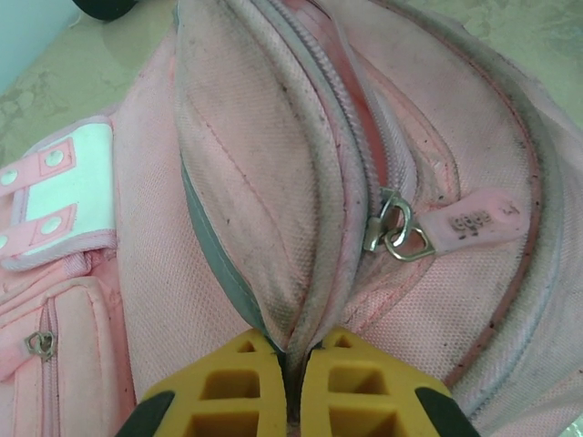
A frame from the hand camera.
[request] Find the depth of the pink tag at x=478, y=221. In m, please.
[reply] 0.086 m
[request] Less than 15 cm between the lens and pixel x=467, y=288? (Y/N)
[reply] Y
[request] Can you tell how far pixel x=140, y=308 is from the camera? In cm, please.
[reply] 13.4 cm
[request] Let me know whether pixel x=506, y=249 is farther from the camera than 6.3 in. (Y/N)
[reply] N
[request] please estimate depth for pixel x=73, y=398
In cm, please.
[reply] 14.1 cm
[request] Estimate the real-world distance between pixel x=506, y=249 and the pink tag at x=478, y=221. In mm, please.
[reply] 10 mm
